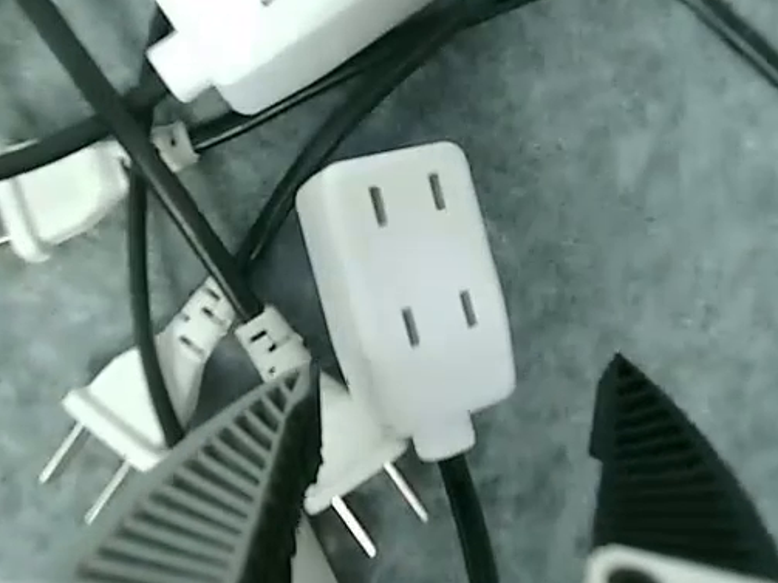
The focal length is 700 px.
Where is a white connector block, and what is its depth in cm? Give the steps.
Location: (393, 229)
Edge pixels: (374, 154), (452, 454)
Size in pixels = √((452 − 374)² + (454 − 154)²) = 310 px
True size ≈ 5.6 cm
Distance = focal length × true size ÷ size in pixels = 700 × 5.6 ÷ 310 = 12.6 cm
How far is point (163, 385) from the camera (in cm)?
13.5
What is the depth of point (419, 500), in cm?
14.6
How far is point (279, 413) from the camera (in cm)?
10.6
